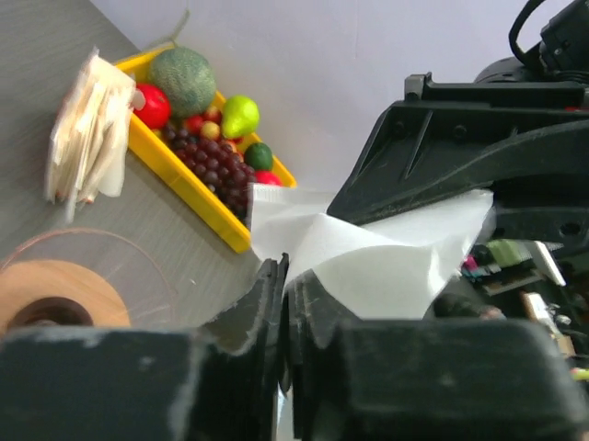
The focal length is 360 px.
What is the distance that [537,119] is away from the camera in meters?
0.157

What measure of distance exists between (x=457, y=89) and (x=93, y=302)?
308 millimetres

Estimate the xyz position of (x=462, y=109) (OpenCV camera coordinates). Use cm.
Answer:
(7.9, -5.3, 17.0)

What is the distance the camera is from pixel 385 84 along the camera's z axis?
2.321 feet

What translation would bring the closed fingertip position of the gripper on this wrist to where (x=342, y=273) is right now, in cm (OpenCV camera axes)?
(2.3, 0.3, 0.3)

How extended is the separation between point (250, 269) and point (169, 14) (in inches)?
20.06

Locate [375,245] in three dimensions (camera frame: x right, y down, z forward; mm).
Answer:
(33, 10, 148)

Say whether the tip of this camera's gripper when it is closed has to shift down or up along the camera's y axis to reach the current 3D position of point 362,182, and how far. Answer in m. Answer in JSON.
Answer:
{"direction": "up", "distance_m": 0.036}

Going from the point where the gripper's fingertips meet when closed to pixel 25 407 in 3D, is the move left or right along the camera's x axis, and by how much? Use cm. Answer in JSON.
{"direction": "left", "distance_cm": 1.9}

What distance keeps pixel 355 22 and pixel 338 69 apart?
0.087 meters

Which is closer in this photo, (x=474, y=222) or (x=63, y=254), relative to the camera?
(x=474, y=222)

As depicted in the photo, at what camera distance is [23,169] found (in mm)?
443

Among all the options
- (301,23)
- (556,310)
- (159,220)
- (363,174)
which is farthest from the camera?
(556,310)

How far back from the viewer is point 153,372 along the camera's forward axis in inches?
1.23

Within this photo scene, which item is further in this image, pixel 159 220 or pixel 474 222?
pixel 159 220

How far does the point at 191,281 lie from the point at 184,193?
148mm

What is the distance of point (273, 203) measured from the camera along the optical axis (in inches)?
7.35

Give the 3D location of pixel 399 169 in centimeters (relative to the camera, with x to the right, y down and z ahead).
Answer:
(4.8, -2.4, 16.6)

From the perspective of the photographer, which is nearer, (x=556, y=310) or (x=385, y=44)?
(x=385, y=44)

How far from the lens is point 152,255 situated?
52.5 centimetres

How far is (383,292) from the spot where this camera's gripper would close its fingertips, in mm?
42

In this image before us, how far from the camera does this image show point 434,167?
6.39 inches

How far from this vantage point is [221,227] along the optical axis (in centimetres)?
62.0

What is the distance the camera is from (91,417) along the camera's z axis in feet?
0.096

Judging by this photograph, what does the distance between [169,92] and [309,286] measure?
588 mm

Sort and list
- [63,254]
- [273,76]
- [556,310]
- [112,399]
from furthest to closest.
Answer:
[556,310]
[273,76]
[63,254]
[112,399]

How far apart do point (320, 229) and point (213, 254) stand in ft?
1.609
